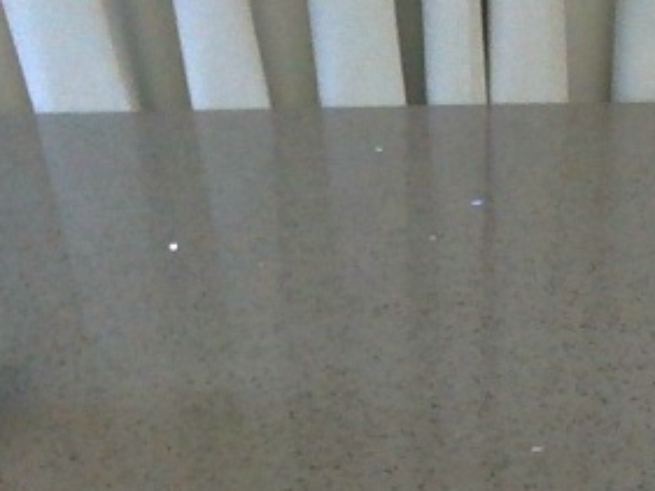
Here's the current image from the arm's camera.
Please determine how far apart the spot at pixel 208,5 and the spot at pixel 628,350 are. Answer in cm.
Approximately 46.1 centimeters.

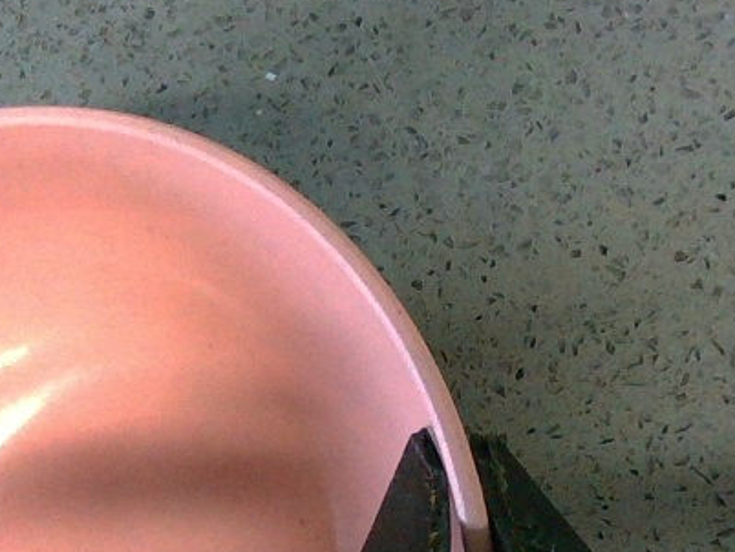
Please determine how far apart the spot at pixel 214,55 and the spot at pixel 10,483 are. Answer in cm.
Approximately 10.9 centimeters.

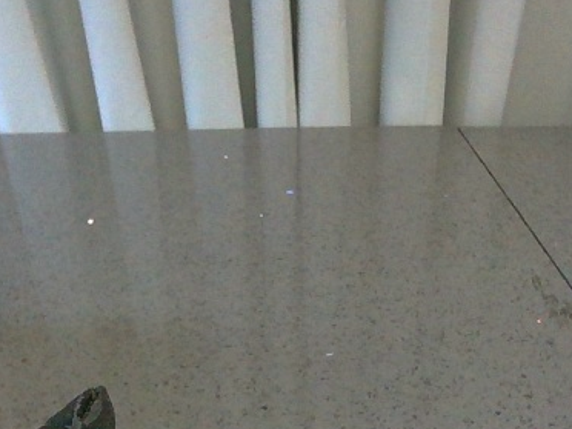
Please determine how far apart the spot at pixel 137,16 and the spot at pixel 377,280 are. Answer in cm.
Approximately 45.7 centimeters.

